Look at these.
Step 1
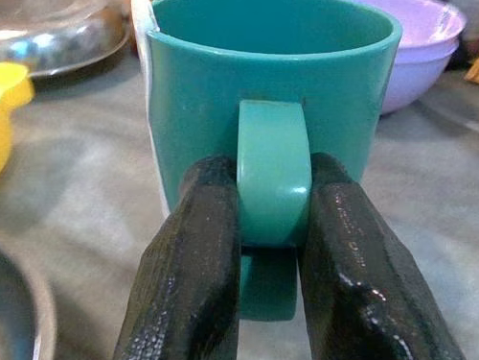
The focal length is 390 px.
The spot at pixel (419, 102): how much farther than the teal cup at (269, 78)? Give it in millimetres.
252 millimetres
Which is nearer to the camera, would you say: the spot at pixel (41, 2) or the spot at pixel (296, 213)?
the spot at pixel (296, 213)
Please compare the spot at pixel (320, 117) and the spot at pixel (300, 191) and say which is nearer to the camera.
the spot at pixel (300, 191)
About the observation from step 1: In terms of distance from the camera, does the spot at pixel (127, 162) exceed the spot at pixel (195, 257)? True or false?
true
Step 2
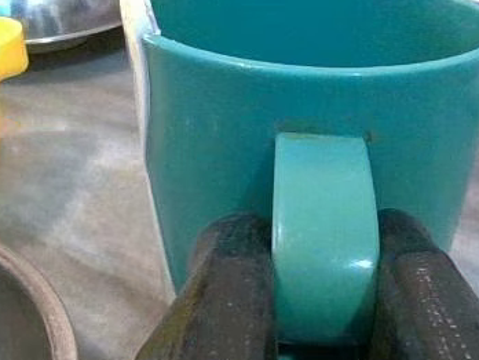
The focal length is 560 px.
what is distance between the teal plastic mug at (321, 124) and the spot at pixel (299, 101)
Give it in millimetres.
6 millimetres
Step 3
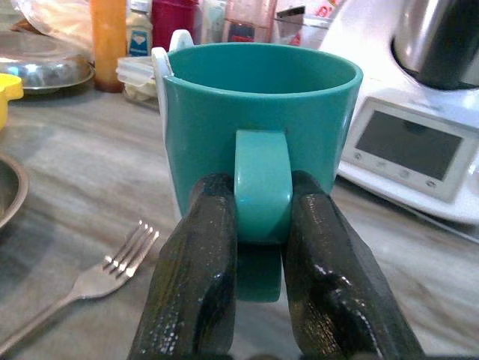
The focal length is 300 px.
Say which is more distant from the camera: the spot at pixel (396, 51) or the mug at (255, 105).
the spot at pixel (396, 51)
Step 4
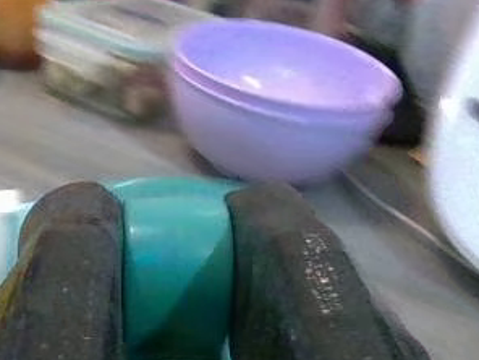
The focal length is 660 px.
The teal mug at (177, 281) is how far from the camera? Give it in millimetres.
83 millimetres
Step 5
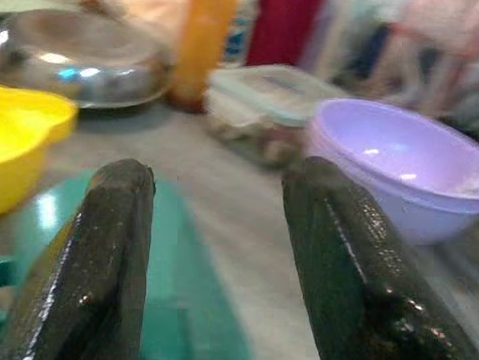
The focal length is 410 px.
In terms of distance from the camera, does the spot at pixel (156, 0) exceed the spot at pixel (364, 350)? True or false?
true
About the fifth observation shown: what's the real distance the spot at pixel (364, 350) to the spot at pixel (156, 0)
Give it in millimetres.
470 millimetres
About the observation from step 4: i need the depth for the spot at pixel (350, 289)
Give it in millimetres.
71 millimetres
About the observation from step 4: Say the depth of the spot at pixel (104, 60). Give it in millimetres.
447 millimetres
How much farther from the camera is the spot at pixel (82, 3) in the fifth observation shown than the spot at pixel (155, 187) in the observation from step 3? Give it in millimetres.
195 millimetres
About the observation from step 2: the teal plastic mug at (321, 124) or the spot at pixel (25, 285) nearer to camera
the teal plastic mug at (321, 124)
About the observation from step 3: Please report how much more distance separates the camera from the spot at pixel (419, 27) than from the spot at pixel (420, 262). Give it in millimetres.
93 millimetres
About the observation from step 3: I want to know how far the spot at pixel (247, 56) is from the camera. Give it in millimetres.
169 millimetres
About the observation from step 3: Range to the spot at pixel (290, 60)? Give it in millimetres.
165 millimetres
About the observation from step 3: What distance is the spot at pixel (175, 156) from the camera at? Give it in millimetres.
120 millimetres
